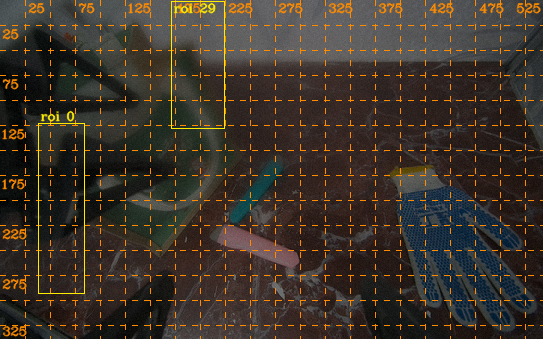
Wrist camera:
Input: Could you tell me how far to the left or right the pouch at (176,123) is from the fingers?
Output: left by 12.5 cm
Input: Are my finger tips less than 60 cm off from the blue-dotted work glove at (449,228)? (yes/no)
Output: yes
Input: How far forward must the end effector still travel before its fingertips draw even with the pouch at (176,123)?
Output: about 20.1 cm
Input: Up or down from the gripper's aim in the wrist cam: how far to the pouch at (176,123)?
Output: up by 2.4 cm
